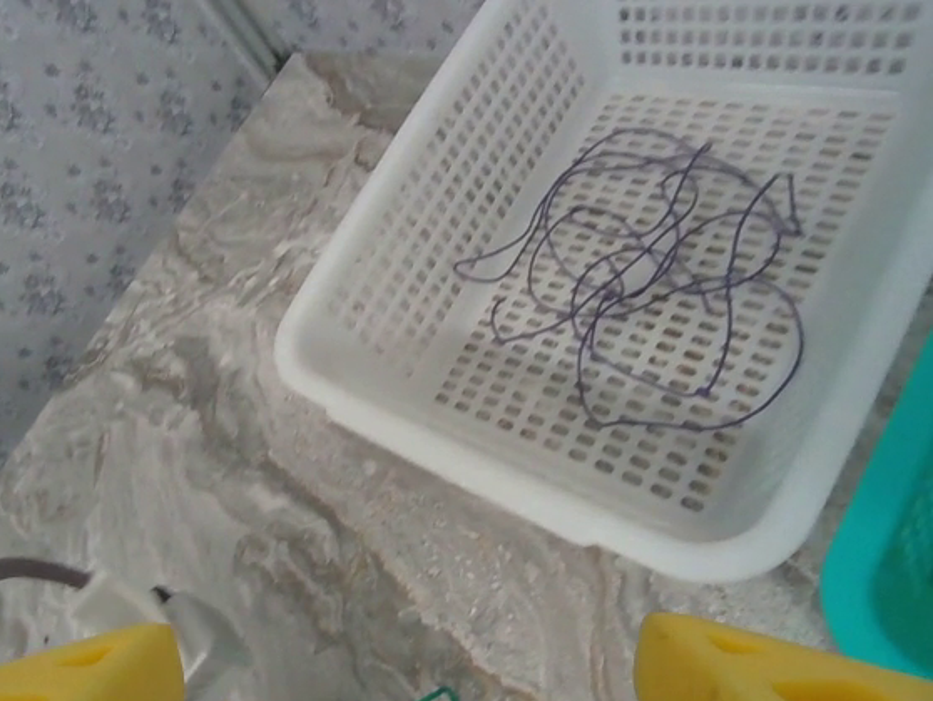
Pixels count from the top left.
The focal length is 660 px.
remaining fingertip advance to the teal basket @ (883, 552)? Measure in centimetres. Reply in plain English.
9.1 cm more.
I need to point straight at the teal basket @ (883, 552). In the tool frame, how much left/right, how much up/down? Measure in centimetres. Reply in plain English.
You'd move 14.9 cm to the right and 5.6 cm down.
